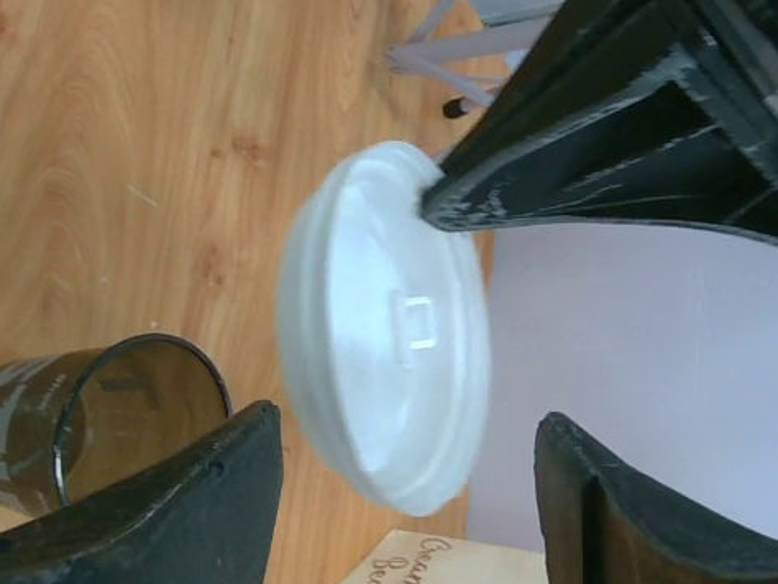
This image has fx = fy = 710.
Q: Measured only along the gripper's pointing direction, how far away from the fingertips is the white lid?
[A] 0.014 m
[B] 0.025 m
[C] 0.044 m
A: C
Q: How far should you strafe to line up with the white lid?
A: Left 0.008 m
